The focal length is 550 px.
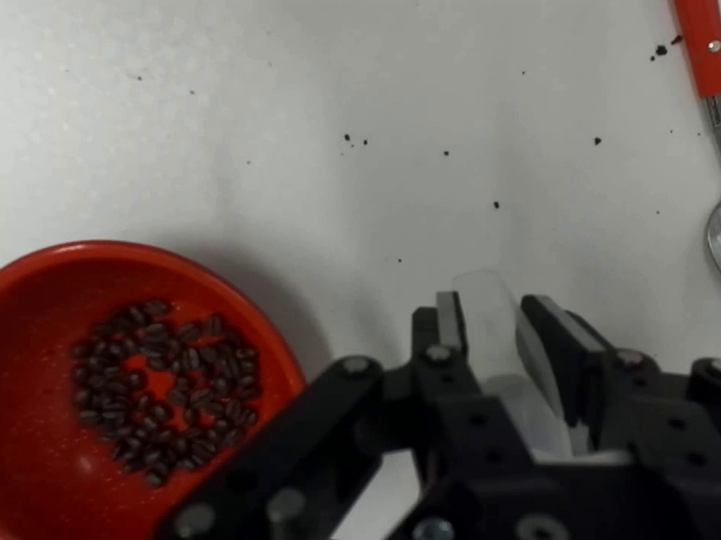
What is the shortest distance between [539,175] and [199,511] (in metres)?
0.221

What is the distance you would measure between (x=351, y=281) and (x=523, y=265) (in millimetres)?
86

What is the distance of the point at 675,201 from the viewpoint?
0.840 ft

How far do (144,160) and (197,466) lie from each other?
16.2cm

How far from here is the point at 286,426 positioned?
10.4 centimetres

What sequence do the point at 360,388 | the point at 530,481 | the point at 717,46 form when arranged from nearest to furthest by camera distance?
the point at 530,481 < the point at 360,388 < the point at 717,46

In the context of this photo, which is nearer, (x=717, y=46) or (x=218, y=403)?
(x=717, y=46)

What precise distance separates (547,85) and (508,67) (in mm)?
20

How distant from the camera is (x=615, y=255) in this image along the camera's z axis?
265 mm

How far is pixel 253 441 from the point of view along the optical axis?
0.101 m

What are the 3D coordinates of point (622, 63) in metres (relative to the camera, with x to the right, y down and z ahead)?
(0.119, -0.094, 0.245)

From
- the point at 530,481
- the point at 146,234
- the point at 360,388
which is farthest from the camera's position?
the point at 146,234

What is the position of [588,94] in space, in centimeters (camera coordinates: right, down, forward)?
(10.5, -8.1, 24.9)

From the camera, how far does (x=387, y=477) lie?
305 mm

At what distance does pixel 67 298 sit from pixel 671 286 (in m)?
0.293

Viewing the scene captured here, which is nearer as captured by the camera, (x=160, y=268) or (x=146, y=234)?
(x=160, y=268)

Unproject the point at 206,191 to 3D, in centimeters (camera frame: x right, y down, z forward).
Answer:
(-7.5, -3.9, 27.5)

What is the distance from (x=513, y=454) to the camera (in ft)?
0.292

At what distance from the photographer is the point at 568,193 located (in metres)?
0.260

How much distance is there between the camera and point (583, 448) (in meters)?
0.126

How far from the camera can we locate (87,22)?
0.859 feet

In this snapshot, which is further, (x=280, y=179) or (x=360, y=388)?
(x=280, y=179)

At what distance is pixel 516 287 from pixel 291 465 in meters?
0.201
